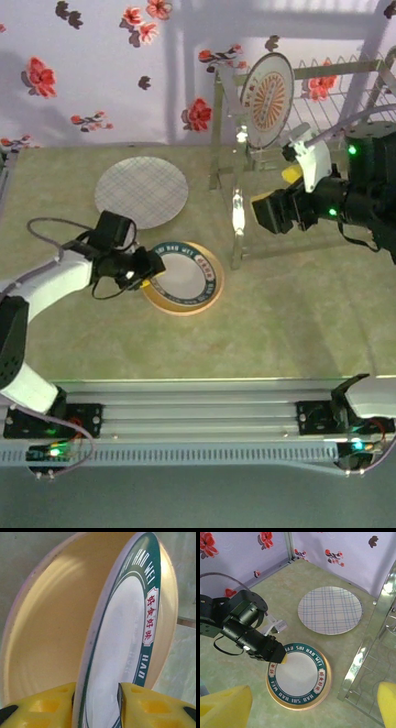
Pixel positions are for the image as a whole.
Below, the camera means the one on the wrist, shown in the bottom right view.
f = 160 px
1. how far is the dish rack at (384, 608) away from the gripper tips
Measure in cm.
17.3
